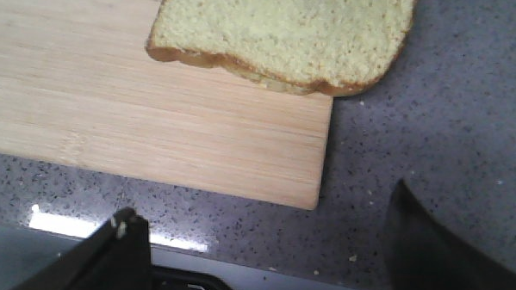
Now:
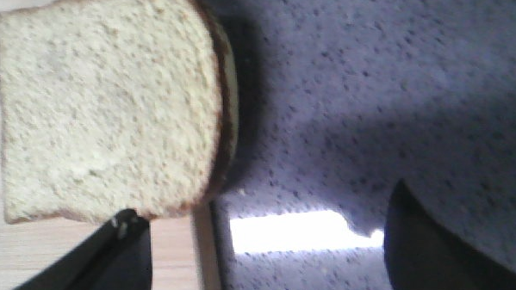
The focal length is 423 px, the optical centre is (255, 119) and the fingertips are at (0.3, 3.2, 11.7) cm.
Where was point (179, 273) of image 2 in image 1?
[306, 140]
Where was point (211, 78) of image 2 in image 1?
[408, 9]
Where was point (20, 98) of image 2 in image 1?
out of view
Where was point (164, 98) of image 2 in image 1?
[364, 7]
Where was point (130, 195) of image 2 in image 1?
[308, 63]
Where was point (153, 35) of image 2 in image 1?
out of view
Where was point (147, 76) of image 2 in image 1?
out of view
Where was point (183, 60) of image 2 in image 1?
out of view
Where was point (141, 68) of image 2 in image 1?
out of view
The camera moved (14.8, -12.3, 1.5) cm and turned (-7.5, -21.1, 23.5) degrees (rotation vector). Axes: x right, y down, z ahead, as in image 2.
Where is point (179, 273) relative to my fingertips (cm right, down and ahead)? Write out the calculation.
In image 1: (306, 140)
Lens distortion: small
With the camera's turn undone = (306, 140) rotated by (7.5, 21.1, -23.5) degrees = (469, 25)
Shift in x = 469 - 179 = 290 px
Pixels from centre = 469 - 255 = 214 px
Depth = (focal length · move right - pixels from centre · move ahead) / shift = (423 · 14.8 - 214 · 1.5) / 290 = (6260.4 - 321) / 290 = 5939.4 / 290 = 20.5 cm
Right of the camera = (x - centre x) · depth / focal length = (179 - 255) · 20.5 / 423 = -3.7 cm
Down from the camera = (y - centre y) · depth / focal length = (273 - 119) · 20.5 / 423 = 7.5 cm
From the fingertips = (right, down, depth) - fingertips = (-3.7, 7.5, 20.5) - (0.3, 3.2, 11.7) = (-4.0, 4.3, 8.8) cm
Would closing now pinch that exact spot? no
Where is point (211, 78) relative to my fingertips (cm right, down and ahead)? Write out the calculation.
In image 1: (408, 9)
Lens distortion: small
With the camera's turn undone = (408, 9) rotated by (7.5, 21.1, -23.5) degrees = (540, -189)
Shift in x = 540 - 211 = 329 px
Pixels from centre = 540 - 255 = 285 px
Depth = (focal length · move right - pixels from centre · move ahead) / shift = (423 · 14.8 - 285 · 1.5) / 329 = (6260.4 - 427.5) / 329 = 5832.9 / 329 = 17.7 cm
Right of the camera = (x - centre x) · depth / focal length = (211 - 255) · 17.7 / 423 = -1.8 cm
Down from the camera = (y - centre y) · depth / focal length = (78 - 119) · 17.7 / 423 = -1.7 cm
From the fingertips = (right, down, depth) - fingertips = (-1.8, -1.7, 17.7) - (0.3, 3.2, 11.7) = (-2.1, -4.9, 6.0) cm
Would closing now pinch that exact spot? no
